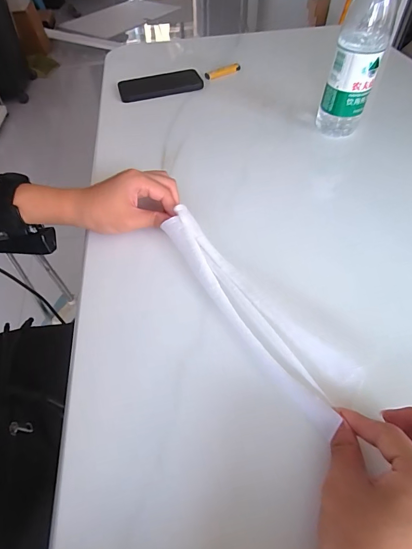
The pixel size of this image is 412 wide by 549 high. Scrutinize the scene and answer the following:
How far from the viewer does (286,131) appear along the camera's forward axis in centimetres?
56.9

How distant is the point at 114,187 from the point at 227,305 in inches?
6.99

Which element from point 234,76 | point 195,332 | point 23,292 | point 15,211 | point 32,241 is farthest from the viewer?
point 23,292

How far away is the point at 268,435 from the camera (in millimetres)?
271

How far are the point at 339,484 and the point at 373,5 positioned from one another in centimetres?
51.8

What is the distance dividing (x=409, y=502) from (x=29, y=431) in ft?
1.289

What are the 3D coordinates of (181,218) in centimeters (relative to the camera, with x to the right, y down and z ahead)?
(-2.8, -6.4, 37.7)

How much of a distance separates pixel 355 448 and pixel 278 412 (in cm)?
5.5

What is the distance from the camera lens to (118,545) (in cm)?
23.8

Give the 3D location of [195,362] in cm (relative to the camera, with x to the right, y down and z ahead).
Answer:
(-1.0, 7.7, 31.1)

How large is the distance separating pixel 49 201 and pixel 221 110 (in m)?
0.384

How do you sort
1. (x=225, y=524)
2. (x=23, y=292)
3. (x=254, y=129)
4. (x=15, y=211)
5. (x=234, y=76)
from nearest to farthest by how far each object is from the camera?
(x=225, y=524) < (x=15, y=211) < (x=254, y=129) < (x=234, y=76) < (x=23, y=292)

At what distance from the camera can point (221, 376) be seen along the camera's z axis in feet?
0.986

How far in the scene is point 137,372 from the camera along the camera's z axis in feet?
1.026

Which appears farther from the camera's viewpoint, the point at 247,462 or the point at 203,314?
the point at 203,314

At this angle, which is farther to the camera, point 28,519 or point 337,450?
point 28,519

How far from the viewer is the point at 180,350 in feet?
1.055

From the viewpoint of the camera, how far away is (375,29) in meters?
0.411

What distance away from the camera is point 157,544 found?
237mm

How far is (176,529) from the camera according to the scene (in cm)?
24.2

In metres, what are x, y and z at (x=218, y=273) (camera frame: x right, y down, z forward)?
(0.012, -0.002, 0.351)

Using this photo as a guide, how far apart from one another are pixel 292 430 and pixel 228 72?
2.274ft

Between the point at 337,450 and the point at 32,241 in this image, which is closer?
the point at 337,450
